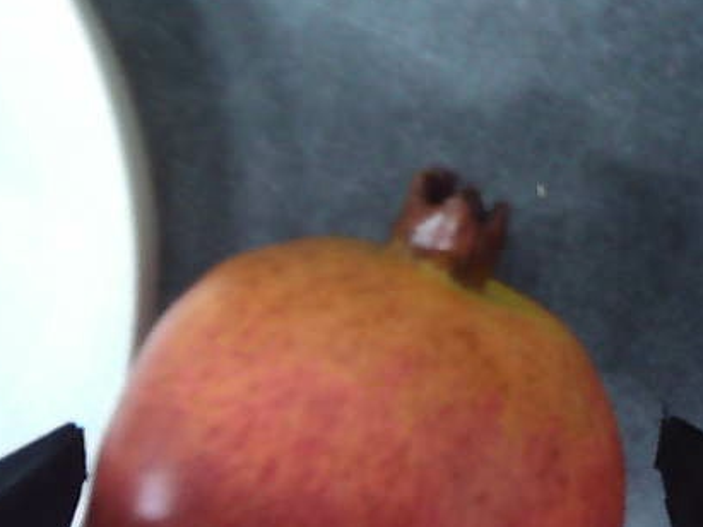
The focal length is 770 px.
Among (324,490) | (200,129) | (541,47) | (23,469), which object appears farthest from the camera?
(200,129)

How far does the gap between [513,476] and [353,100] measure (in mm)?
90

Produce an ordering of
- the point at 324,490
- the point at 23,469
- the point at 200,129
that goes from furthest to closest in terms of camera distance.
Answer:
the point at 200,129
the point at 23,469
the point at 324,490

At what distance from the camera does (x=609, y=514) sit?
97mm

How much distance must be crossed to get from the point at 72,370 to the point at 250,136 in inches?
2.68

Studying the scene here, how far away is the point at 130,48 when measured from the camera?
0.174m

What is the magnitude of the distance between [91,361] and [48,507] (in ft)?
0.244

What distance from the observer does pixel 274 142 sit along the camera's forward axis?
16.3cm

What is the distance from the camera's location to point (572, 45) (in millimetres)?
138

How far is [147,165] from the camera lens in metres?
0.171

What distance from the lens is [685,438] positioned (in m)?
0.115

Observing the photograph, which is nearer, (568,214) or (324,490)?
(324,490)

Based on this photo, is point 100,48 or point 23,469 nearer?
point 23,469

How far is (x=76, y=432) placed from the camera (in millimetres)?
120

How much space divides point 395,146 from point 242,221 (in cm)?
3.8

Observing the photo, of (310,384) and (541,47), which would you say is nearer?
(310,384)

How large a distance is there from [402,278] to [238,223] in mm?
73

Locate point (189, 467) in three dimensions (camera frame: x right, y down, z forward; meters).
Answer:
(-0.018, 0.023, 0.088)

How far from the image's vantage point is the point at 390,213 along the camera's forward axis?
154mm

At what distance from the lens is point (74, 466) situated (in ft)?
0.365

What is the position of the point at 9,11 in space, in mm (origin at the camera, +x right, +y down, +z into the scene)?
(-77, -57, 177)

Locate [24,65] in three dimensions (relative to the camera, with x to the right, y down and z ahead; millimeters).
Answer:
(-75, -45, 180)
